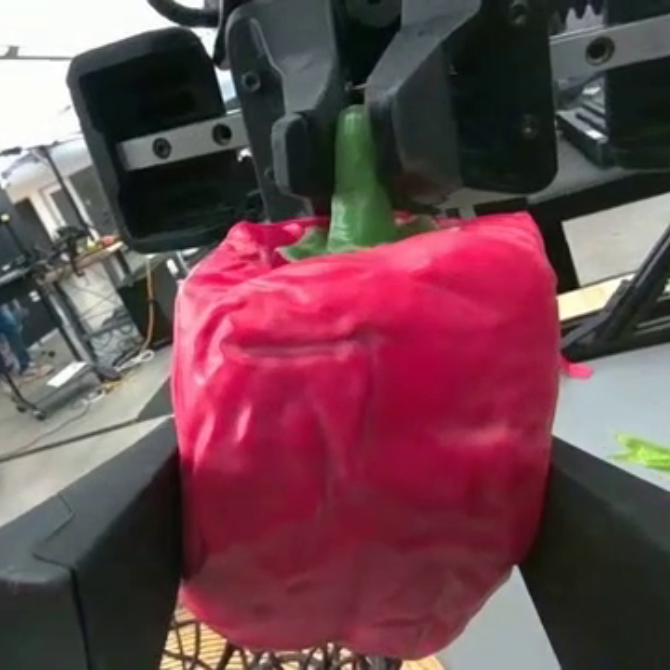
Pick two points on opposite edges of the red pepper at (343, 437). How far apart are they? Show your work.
Physical span ≈ 5.3 cm
Edge pixels: (180, 441), (550, 434)
Span in pixels = √((550 - 180)² + (441 - 434)²) = 370 px
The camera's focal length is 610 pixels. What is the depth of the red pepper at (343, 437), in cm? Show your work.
Depth = focal length · physical span / span in pixels = 610 · 5.3 / 370 = 8.7 cm
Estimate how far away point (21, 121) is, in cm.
446.1
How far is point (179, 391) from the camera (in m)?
0.09
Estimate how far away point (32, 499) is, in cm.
287.6
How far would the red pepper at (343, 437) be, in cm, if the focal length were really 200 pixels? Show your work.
Depth = focal length · physical span / span in pixels = 200 · 5.3 / 370 = 2.9 cm
